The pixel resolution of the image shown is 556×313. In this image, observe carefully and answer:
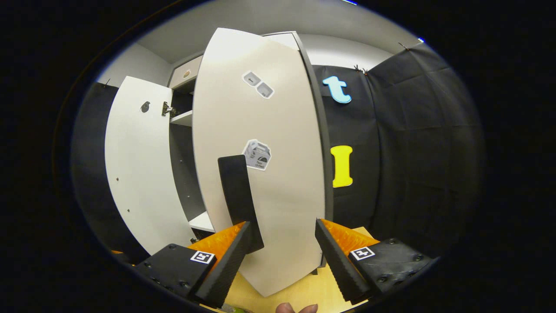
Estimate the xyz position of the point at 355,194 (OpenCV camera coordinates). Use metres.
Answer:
(0.594, 0.304, 0.946)

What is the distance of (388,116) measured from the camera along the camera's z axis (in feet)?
2.520

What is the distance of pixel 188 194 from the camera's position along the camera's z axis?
0.459m

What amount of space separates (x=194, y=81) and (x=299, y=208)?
22.73 inches

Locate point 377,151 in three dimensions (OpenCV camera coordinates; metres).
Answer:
(0.788, -0.080, 0.920)

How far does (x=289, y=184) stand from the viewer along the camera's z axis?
0.946 feet

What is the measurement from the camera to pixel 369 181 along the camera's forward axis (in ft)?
3.065

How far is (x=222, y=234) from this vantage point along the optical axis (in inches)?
4.31

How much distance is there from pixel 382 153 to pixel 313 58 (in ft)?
3.773

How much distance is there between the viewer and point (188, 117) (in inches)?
15.29

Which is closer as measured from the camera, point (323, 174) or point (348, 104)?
point (323, 174)

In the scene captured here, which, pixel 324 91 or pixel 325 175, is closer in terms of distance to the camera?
pixel 325 175

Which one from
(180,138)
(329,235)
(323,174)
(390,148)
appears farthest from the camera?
(390,148)

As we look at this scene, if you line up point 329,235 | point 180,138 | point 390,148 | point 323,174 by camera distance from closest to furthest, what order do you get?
1. point 329,235
2. point 323,174
3. point 180,138
4. point 390,148

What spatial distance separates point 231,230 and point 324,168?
9.82 inches

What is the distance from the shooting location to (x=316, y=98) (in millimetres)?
298

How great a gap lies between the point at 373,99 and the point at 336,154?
68.1 centimetres

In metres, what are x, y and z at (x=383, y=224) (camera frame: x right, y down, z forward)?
(0.870, 0.616, 0.800)

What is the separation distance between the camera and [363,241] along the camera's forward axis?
7.8cm

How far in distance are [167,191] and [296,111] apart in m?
0.475

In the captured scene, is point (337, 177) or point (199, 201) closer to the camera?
point (199, 201)

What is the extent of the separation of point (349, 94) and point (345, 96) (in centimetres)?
7.2

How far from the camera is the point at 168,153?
0.368 metres
